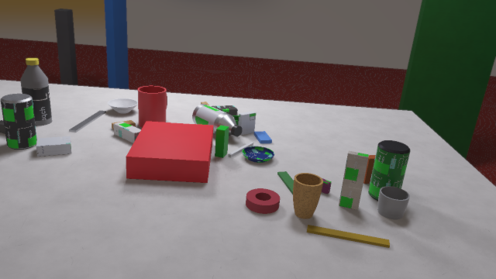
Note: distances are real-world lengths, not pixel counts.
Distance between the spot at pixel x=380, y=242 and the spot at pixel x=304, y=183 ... 18 centimeters
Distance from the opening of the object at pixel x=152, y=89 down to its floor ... 10 centimeters
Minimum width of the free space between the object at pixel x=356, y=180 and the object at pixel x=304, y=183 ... 6 centimeters
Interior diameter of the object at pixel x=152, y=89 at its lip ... 7 centimeters
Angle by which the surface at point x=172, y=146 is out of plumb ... 90°
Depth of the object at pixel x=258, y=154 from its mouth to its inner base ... 1 centimeter
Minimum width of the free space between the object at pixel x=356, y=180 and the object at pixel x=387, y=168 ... 5 centimeters
